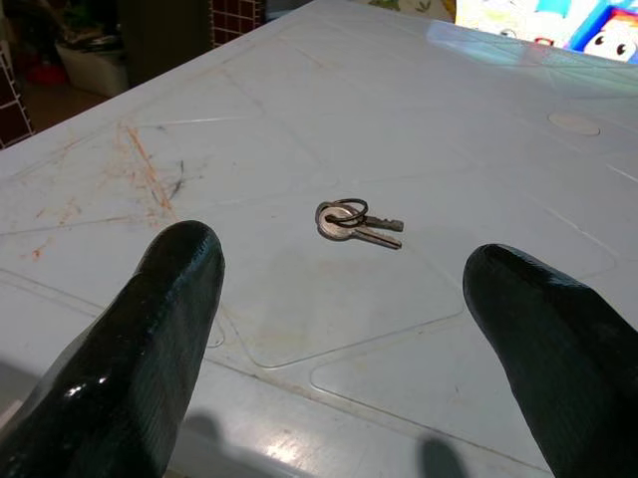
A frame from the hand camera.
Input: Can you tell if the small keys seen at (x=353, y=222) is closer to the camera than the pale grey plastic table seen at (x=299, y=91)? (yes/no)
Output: Yes.
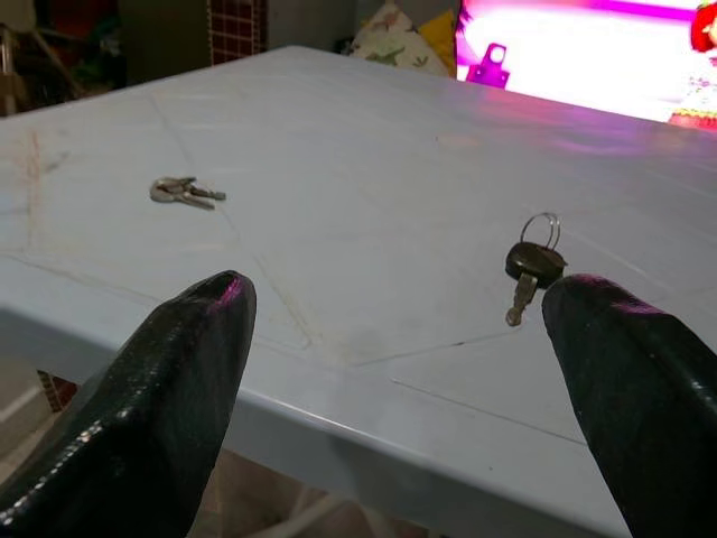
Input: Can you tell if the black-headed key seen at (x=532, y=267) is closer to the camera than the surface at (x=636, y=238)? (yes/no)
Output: Yes.
